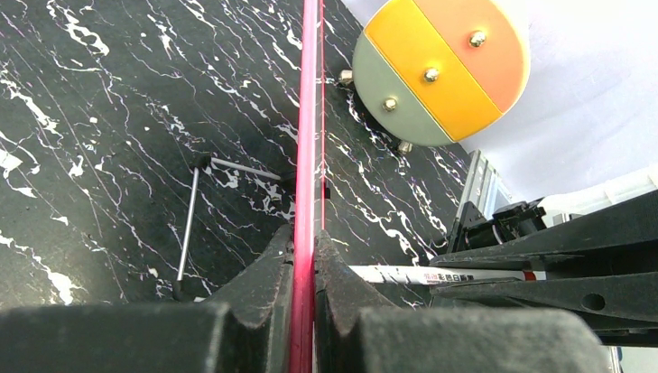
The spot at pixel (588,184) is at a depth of 85.9 cm.
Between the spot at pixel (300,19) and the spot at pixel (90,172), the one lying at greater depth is the spot at pixel (300,19).
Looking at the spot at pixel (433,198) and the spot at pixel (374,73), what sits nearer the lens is the spot at pixel (374,73).
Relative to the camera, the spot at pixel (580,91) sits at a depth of 76.1 cm.
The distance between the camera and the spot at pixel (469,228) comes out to 62.5 cm.
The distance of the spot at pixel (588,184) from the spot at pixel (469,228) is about 41.6 cm.
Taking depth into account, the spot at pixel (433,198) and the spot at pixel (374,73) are 24.3 cm apart.
